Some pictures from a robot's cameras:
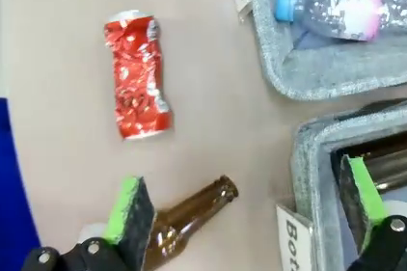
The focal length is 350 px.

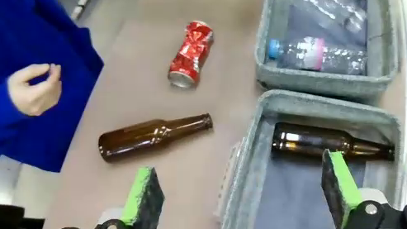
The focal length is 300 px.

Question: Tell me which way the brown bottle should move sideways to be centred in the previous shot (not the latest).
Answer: left

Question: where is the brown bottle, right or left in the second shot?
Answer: left

